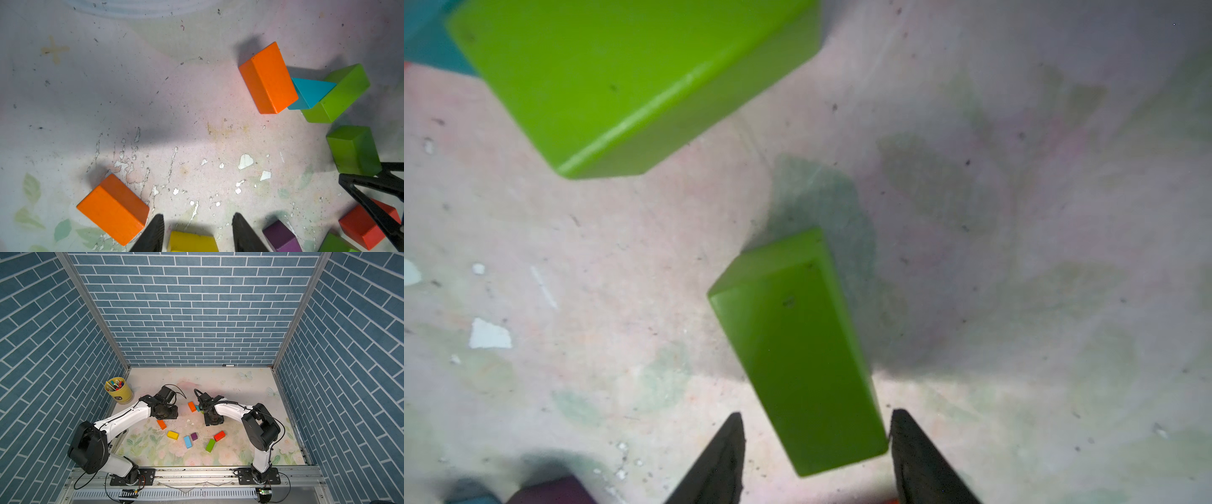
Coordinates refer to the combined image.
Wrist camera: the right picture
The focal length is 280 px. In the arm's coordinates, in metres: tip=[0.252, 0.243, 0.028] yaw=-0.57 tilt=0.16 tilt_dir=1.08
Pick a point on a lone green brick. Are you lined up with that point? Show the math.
Lone green brick: at (797, 349)
Spot straight below the gripper: (811, 420)
Gap right in the picture: about -0.002 m
Gap up in the picture: about 0.035 m
Picture right, in the arm's axes = (cos(yaw), sin(yaw)) = (cos(-0.57), sin(-0.57)) = (0.842, -0.540)
Picture up, in the arm's axes = (-sin(yaw), cos(yaw)) = (0.540, 0.842)
Move = gap right * picture right + gap up * picture up = -0.002 * (0.842, -0.540) + 0.035 * (0.540, 0.842) = (0.017, 0.031) m
New position = tip + move = (0.252, 0.243) + (0.017, 0.031) = (0.269, 0.274) m
Length of the move = sqrt(0.017^2 + 0.031^2) = 0.035 m
Lined up (within 0.02 m)? 0.035 >= 0.02, so no
